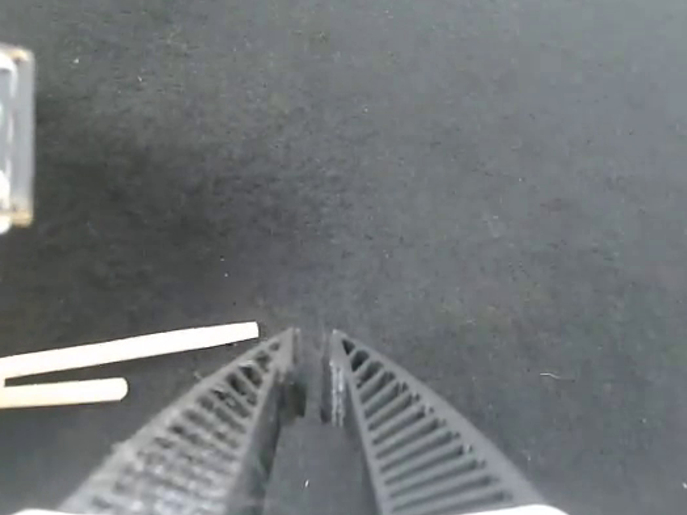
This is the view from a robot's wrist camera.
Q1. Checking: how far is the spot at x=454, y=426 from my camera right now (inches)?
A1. 4.1 inches

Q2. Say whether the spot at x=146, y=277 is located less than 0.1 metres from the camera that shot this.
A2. No

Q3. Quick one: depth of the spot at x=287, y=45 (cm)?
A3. 24.8 centimetres

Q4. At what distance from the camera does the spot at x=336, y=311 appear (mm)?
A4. 193 millimetres

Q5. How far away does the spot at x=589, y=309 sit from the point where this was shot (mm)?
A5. 199 millimetres

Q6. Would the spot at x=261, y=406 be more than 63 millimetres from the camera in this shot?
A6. Yes

